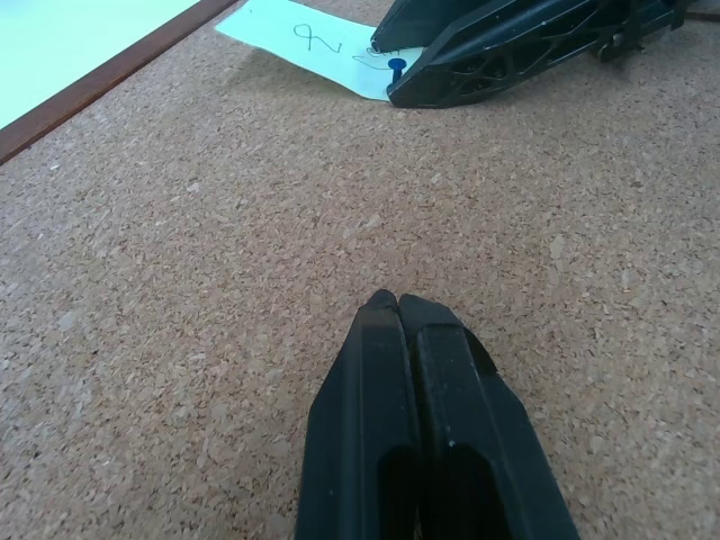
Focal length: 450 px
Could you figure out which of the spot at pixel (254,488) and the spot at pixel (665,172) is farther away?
The spot at pixel (665,172)
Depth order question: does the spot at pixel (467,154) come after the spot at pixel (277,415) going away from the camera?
Yes
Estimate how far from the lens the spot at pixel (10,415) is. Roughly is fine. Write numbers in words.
Four inches
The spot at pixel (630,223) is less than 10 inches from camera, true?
Yes
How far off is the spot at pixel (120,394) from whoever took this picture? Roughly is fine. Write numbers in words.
Four inches
